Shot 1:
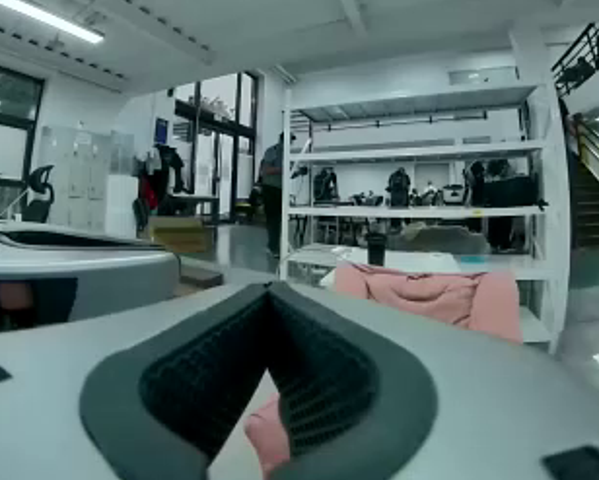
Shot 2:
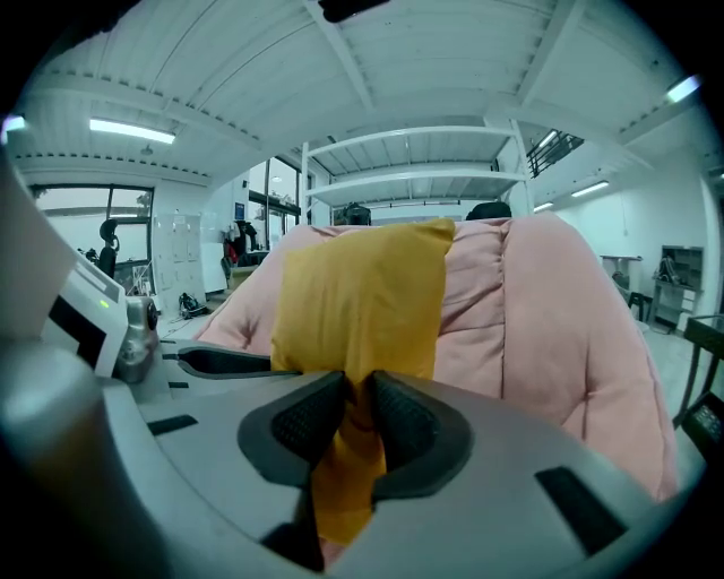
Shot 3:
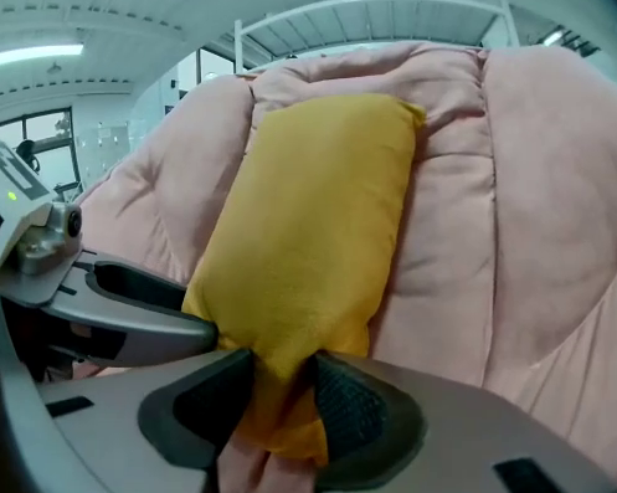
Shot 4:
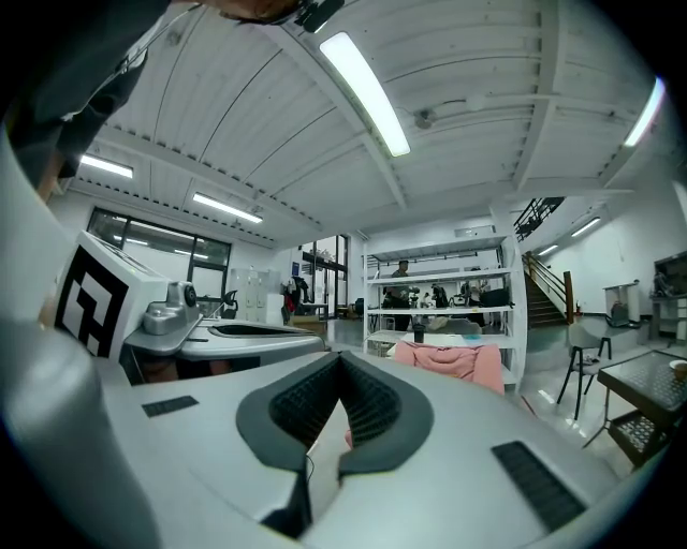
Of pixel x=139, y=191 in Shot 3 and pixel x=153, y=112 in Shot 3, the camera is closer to pixel x=139, y=191 in Shot 3.
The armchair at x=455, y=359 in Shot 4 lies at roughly 2.6 ft from the camera.
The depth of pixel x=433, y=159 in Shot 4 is 5.7 ft.
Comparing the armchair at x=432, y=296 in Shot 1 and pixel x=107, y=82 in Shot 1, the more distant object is pixel x=107, y=82 in Shot 1.
